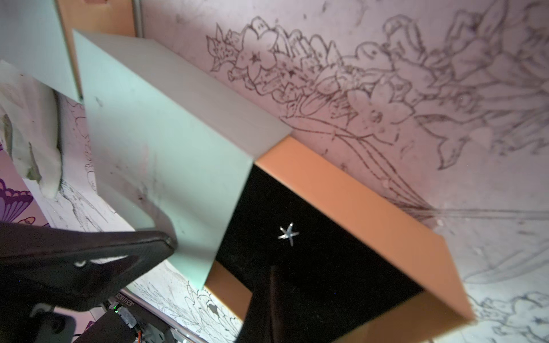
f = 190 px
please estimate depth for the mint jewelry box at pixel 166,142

2.9 in

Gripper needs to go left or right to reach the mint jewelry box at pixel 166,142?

left

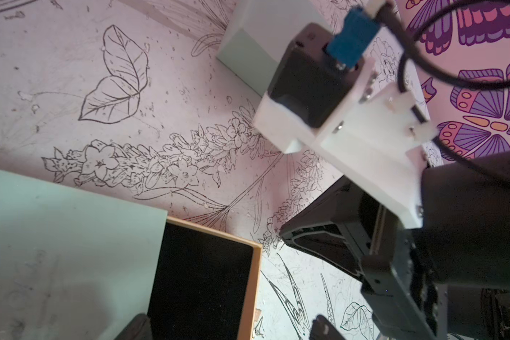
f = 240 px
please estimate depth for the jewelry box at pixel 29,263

3.7 in

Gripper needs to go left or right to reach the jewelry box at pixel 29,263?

left

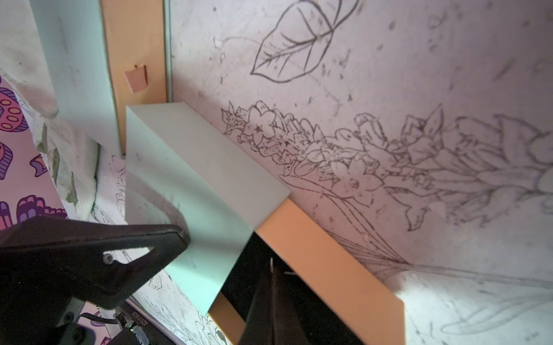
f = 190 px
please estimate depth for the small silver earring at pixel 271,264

3.7 in

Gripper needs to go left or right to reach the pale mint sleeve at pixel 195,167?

left

